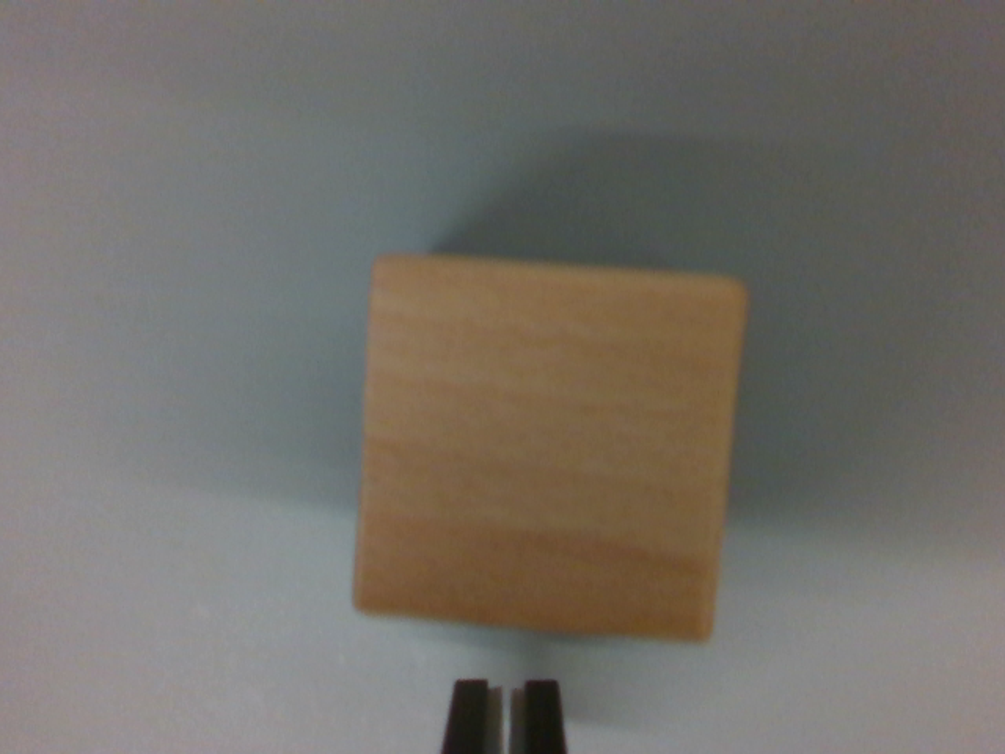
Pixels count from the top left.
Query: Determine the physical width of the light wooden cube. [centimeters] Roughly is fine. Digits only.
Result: 4
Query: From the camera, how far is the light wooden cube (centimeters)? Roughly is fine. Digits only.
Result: 11
